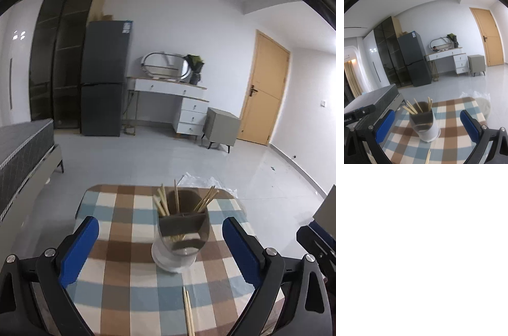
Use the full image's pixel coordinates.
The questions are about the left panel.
which nearer the plastic sheet at (199, 181) vs the white desk at (171, 89) ... the plastic sheet
true distance the door at (267, 91) to point (74, 274) ... 126.6 inches
real distance the fridge at (105, 77) to the white desk at (171, 89) ... 29.3 inches
farther from viewpoint the checked tablecloth at (121, 271) vs the door at (267, 91) ... the door
depth to the fridge at (105, 77) ... 54.6 inches
